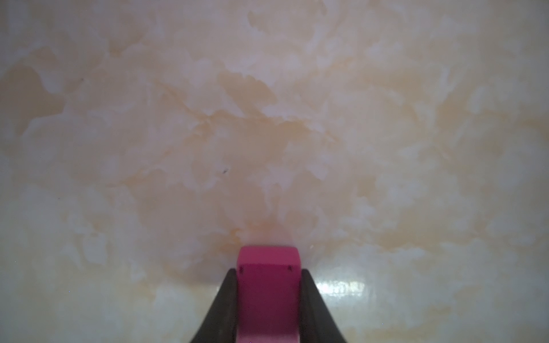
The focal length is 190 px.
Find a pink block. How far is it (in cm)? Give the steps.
Pixel: (267, 266)
Endpoints: (238, 294), (298, 295)
Size in pixels = √((298 − 238)² + (295 − 294)²) = 60 px
Physical size ≈ 2.5 cm
Depth = focal length × physical size / size in pixels = 190 × 2.5 / 60 = 7.9 cm
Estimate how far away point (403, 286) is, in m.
0.100
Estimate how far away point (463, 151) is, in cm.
9.2
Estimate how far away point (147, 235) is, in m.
0.100
